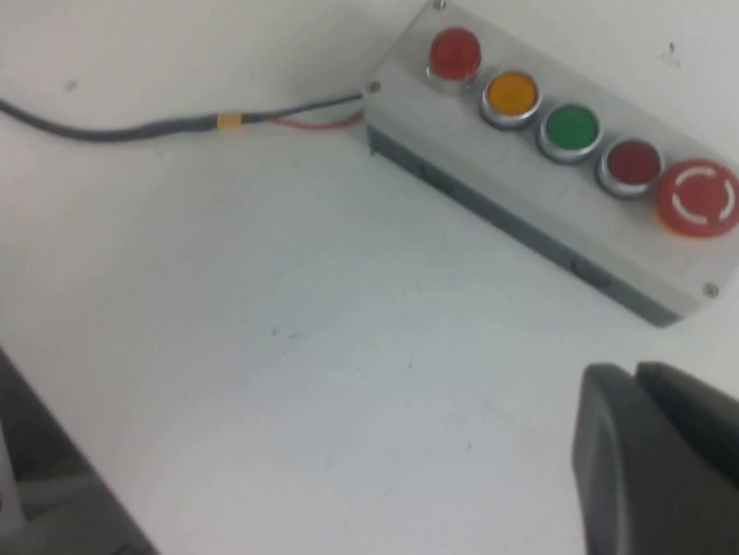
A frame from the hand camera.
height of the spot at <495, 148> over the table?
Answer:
It's 66 mm up.
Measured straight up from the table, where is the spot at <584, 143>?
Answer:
Its height is 77 mm.
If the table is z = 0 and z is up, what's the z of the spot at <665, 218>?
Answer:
It's 79 mm up.
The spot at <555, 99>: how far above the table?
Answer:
Its height is 68 mm.
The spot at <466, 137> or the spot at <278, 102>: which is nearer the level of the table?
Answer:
The spot at <278, 102> is lower.
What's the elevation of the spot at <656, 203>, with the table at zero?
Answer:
It's 80 mm up.
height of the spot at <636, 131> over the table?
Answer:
Its height is 68 mm.
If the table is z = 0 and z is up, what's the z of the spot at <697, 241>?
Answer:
Its height is 67 mm.
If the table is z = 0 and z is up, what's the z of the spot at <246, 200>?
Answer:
It's 0 mm up.
